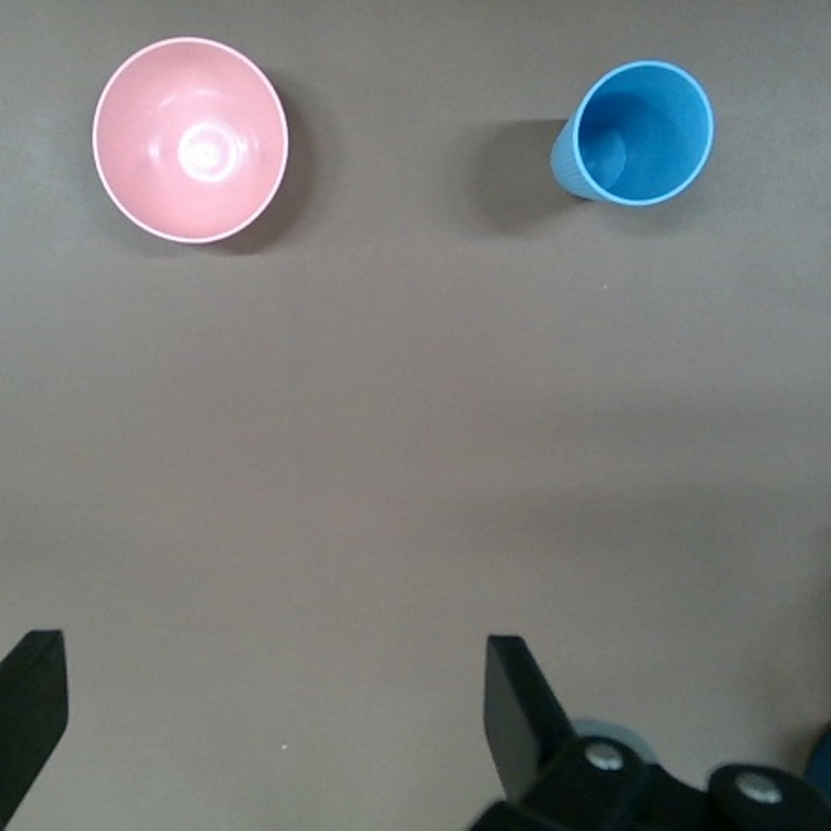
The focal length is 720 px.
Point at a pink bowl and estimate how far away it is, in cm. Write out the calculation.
Position in the image: (191, 128)
Opposite edges: (119, 69), (261, 211)
Span in the image = sqrt((261 - 119)^2 + (211 - 69)^2) = 201 px
Physical span: about 13.5 cm
Distance from the camera = focal length * physical span / span in the image = 720 * 13.5 / 201 = 48.4 cm
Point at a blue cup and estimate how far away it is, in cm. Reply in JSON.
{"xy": [634, 146], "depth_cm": 50.7}
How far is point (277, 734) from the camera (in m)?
0.622
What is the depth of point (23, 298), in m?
0.565
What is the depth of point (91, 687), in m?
0.623
